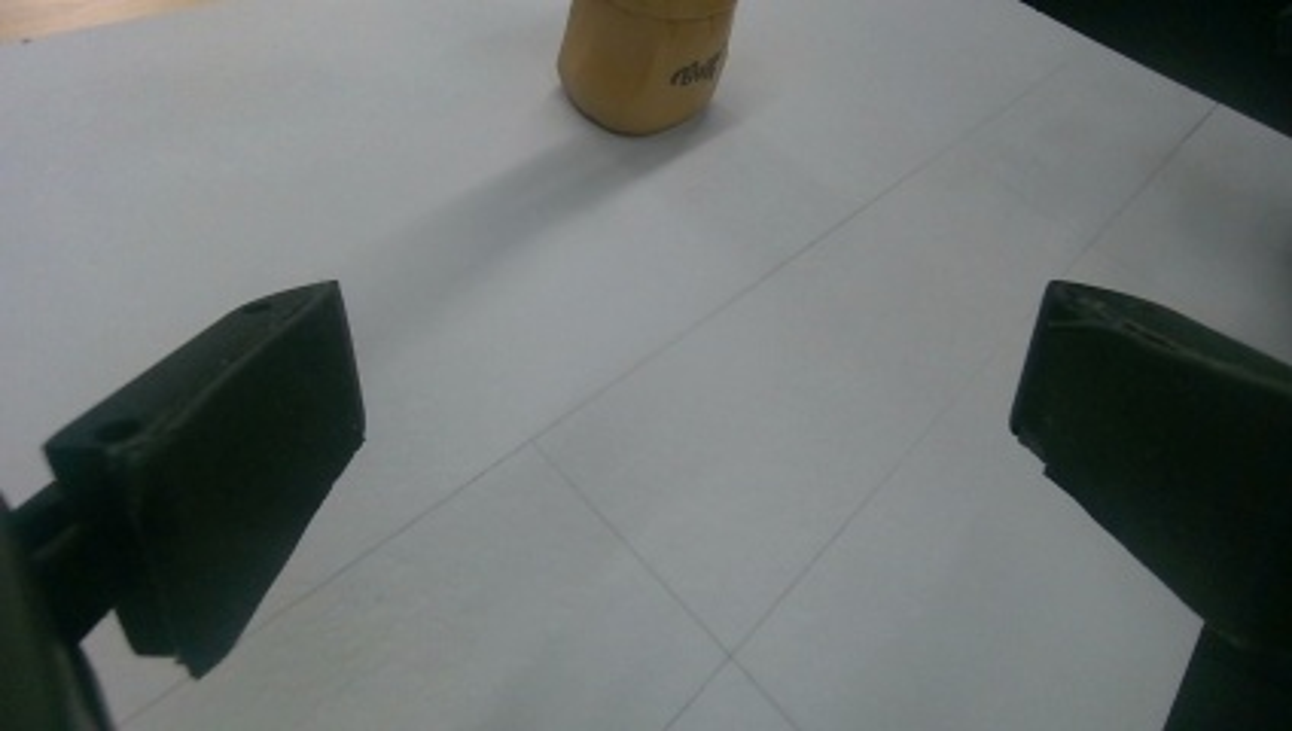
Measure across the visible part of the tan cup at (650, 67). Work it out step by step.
Physical span ≈ 7.9 cm
Edge pixels: (559, 67), (720, 67)
Span in the image = 720 − 559 = 161 px
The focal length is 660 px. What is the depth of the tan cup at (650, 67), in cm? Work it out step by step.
Depth = focal length × physical span ÷ span in the image = 660 × 7.9 ÷ 161 = 32.4 cm
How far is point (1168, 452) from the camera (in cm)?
6.6
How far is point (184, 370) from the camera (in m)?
0.06
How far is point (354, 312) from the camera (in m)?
0.24
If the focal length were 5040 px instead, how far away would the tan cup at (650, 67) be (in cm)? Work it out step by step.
Depth = focal length × physical span ÷ span in the image = 5040 × 7.9 ÷ 161 = 247.3 cm
